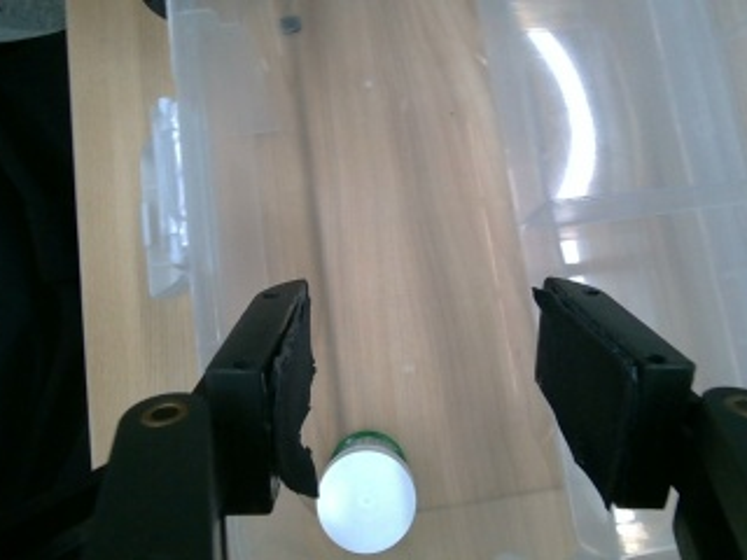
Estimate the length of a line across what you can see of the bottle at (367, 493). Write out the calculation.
True size ~ 4.0 cm
Opposite edges: (323, 471), (413, 516)
Apparent size = sqrt((413 - 323)**2 + (516 - 471)**2) = 101 px
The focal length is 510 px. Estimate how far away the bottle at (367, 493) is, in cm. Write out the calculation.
Distance = focal length * true size / apparent size = 510 * 4.0 / 101 = 20.2 cm
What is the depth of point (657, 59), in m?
0.296
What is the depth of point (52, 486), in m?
0.305
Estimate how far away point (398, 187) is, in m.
0.281
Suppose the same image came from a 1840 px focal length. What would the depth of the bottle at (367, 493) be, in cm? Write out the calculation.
Distance = focal length * true size / apparent size = 1840 * 4.0 / 101 = 72.9 cm
